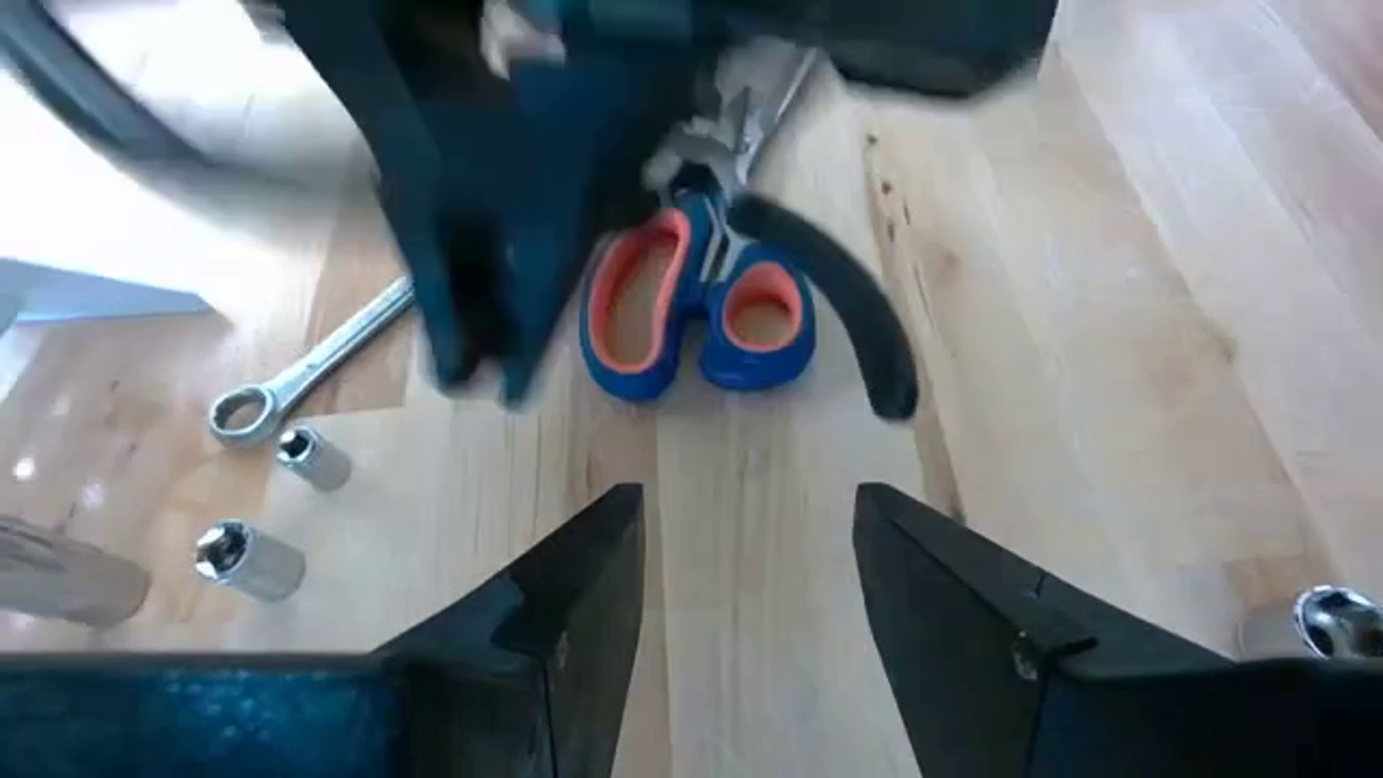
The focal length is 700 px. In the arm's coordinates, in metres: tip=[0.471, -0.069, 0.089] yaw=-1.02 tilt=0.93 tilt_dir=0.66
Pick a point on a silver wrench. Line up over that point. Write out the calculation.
Silver wrench: at (314, 370)
Going straight down, the gripper lands at: (781, 650)
Error right in the image ≈ -0.158 m
Error up in the image ≈ 0.097 m
Image right, in the arm's axes = (cos(yaw), sin(yaw)) = (cos(-1.02), sin(-1.02)) = (0.523, -0.852)
Image up, in the arm's axes = (-sin(yaw), cos(yaw)) = (0.852, 0.523)
Move = error right * image right + error up * image up = -0.158 * (0.523, -0.852) + 0.097 * (0.852, 0.523) = (0.000, 0.185) m
Target = tip + move = (0.471, -0.069) + (0.000, 0.185) = (0.471, 0.116) m
Length of the move = sqrt(0.000^2 + 0.185^2) = 0.185 m
Lined up to begin with (within 0.02 m)? 0.185 >= 0.02, so no
